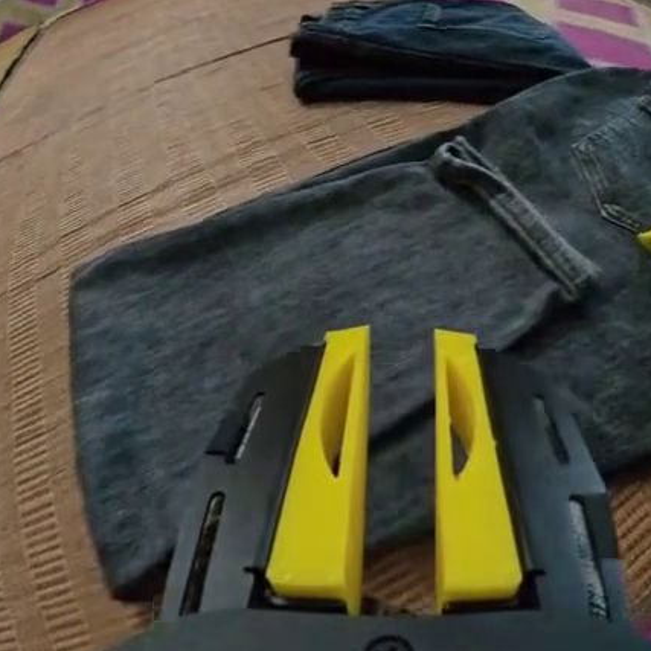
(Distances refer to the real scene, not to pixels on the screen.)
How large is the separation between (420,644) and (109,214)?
15.33 inches

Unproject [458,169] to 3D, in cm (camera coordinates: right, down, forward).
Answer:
(8.5, -10.4, 26.4)

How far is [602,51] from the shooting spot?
1.425 ft

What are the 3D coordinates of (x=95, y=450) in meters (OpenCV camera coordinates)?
(-0.122, 0.063, 0.206)

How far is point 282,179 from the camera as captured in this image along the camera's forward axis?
32.7 centimetres

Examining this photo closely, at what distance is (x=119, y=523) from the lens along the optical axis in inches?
7.22

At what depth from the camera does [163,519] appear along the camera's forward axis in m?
0.184

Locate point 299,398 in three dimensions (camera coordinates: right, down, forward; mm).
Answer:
(-6, 17, 98)

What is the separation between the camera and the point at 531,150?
28.3 centimetres

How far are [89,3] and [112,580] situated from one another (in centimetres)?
167.7

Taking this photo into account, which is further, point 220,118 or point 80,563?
point 220,118

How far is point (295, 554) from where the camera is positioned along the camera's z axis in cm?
6.6

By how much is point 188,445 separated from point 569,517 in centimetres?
18.7

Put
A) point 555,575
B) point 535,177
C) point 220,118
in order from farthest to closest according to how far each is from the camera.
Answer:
point 220,118 → point 535,177 → point 555,575

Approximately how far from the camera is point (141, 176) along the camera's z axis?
1.221 ft

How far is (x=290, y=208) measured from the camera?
0.921 feet

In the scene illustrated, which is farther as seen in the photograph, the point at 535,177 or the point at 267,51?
the point at 267,51

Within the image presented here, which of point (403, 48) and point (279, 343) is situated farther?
point (403, 48)

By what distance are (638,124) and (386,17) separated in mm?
299

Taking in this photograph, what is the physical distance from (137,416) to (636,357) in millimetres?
269

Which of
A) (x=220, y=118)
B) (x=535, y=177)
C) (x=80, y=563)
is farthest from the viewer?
(x=220, y=118)

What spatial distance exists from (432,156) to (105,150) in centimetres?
35.0

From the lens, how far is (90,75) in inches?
23.47
